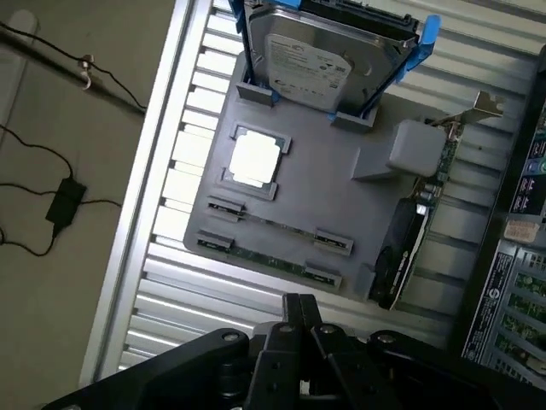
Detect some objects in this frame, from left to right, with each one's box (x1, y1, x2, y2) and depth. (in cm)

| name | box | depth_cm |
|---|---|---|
| black power adapter | [46, 178, 87, 238] | 122.3 |
| gray component tray | [184, 56, 443, 297] | 33.5 |
| silver hard drive | [245, 0, 419, 115] | 22.0 |
| black graphics card | [369, 198, 429, 309] | 26.9 |

